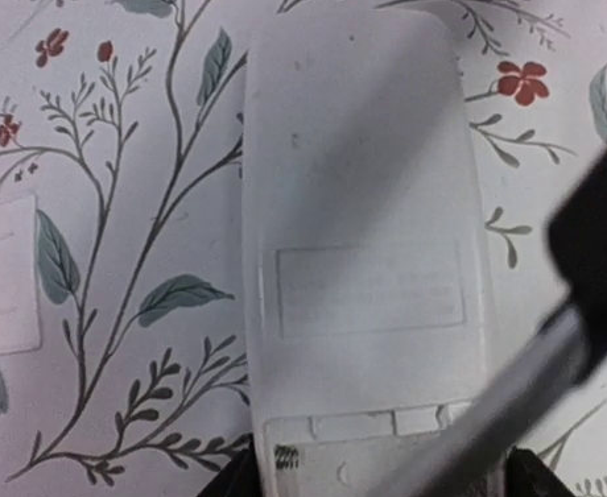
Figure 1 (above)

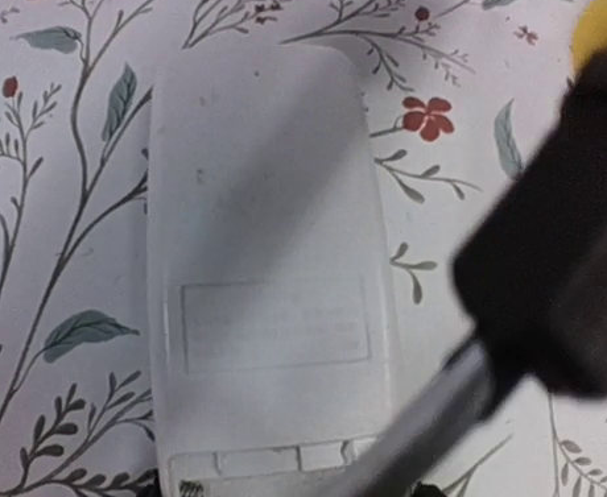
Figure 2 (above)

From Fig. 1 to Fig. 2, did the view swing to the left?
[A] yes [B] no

B

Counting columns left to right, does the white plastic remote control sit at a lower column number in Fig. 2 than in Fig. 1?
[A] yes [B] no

A

